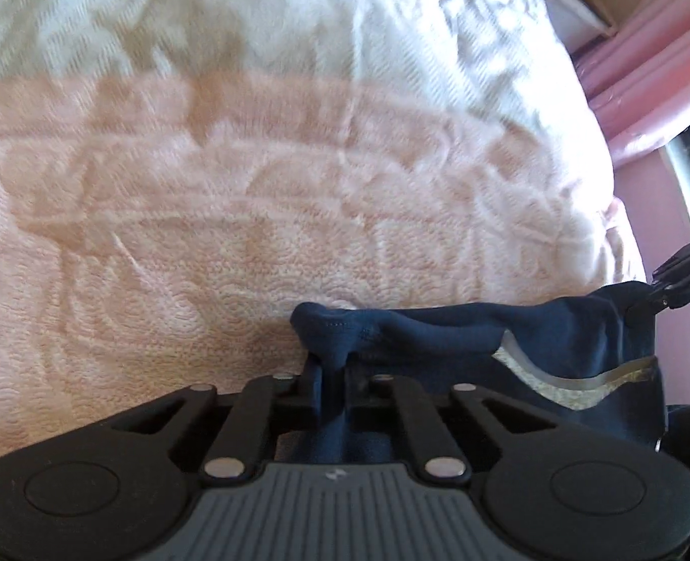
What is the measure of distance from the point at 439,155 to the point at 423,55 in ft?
0.320

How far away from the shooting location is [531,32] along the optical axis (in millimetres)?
343

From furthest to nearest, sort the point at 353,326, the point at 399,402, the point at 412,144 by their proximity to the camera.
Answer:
the point at 412,144 > the point at 353,326 > the point at 399,402

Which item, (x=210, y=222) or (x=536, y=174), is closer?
(x=210, y=222)

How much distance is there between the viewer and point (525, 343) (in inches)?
7.57

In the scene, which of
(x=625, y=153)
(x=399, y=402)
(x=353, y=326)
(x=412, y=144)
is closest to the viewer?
(x=399, y=402)

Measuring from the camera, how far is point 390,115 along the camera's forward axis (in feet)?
0.740

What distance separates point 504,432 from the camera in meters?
0.069

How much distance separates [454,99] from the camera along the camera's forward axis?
0.249m

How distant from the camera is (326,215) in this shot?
7.72 inches

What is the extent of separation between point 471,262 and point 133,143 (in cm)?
20.7

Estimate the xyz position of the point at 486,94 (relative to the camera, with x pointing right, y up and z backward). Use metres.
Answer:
(0.116, 0.151, -0.267)

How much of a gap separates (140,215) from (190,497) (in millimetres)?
156

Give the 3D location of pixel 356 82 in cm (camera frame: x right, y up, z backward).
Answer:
(0.8, 13.1, -22.5)

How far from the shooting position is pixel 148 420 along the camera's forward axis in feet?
0.244

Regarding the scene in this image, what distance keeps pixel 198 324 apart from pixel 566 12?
101.6 cm

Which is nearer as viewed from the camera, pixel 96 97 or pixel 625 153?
pixel 96 97

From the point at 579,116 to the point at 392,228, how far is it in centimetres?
29.5

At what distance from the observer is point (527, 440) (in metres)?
0.064

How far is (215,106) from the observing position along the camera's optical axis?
19.4 centimetres

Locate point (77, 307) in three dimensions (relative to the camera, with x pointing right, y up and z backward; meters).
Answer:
(-0.127, -0.014, -0.146)

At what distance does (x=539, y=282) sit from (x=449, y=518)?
22.4 cm

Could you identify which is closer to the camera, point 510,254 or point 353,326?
point 353,326
